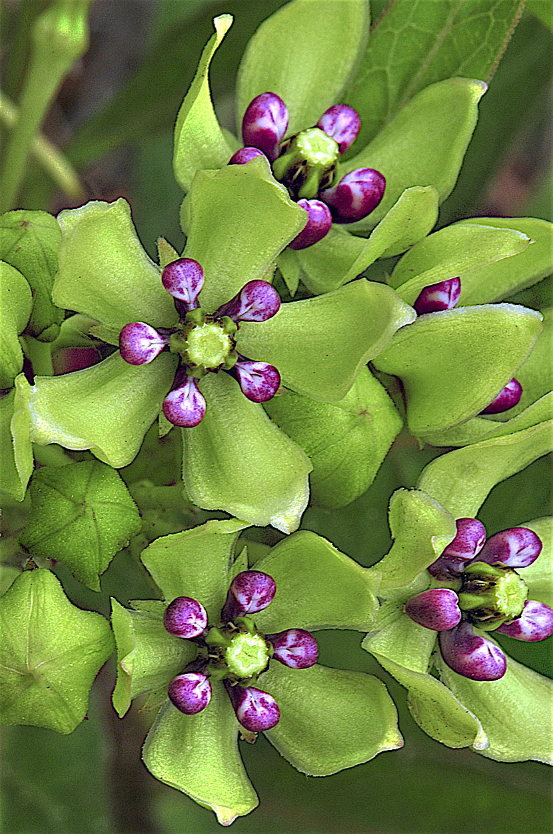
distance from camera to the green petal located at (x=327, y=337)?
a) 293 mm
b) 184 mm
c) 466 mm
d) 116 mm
d) 116 mm
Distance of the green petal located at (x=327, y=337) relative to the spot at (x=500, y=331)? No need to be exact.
13 mm
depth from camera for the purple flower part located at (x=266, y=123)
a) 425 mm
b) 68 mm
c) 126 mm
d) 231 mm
c) 126 mm
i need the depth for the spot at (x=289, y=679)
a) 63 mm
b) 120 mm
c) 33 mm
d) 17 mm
b) 120 mm
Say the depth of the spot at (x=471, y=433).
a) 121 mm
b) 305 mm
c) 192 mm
a) 121 mm
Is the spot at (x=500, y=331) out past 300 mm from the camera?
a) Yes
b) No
b) No
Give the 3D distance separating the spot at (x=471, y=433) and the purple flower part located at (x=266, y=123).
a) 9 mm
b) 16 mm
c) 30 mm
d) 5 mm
c) 30 mm
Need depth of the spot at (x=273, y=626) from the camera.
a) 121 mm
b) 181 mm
a) 121 mm
